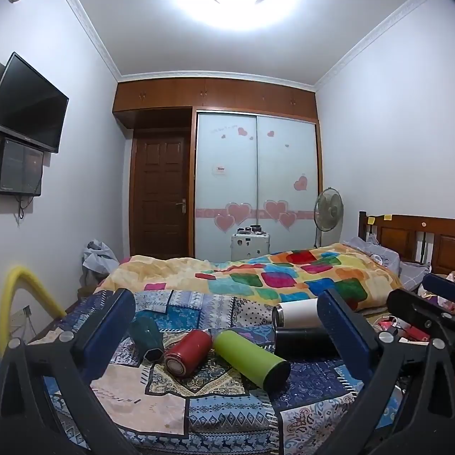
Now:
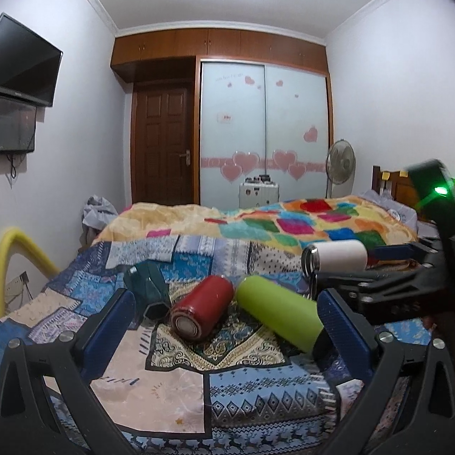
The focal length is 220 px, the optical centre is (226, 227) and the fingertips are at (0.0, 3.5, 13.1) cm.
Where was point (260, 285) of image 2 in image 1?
[233, 338]
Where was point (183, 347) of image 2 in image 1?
[172, 380]
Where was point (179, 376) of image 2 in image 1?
[169, 399]
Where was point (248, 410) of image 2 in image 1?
[214, 422]
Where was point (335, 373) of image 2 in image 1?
[281, 403]
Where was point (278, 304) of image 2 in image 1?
[241, 353]
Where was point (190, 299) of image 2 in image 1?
[179, 347]
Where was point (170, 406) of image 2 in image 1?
[162, 417]
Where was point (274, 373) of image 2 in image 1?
[236, 400]
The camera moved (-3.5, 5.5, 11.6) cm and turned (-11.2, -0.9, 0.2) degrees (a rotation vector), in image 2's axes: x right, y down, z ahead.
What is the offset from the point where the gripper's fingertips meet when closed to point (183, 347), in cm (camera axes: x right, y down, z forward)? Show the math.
Match in image 1: (172, 380)
Lens distortion: too large to triangulate
Depth ≈ 24.8 cm
Right of the camera ≈ -5.5 cm
Down from the camera ≈ 15.4 cm
From the fingertips = (right, down, depth) - fingertips = (-5.5, 15.4, 24.8) - (0.0, 3.5, 13.1) = (-5.5, 11.9, 11.7) cm
Would closing now pinch that exact spot? no
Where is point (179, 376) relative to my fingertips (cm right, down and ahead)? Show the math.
Match in image 1: (169, 399)
Lens distortion: too large to triangulate
Depth ≈ 20.1 cm
Right of the camera ≈ -5.2 cm
Down from the camera ≈ 16.7 cm
From the fingertips = (right, down, depth) - fingertips = (-5.2, 16.7, 20.1) - (0.0, 3.5, 13.1) = (-5.2, 13.2, 7.0) cm
Would closing now pinch that exact spot? no
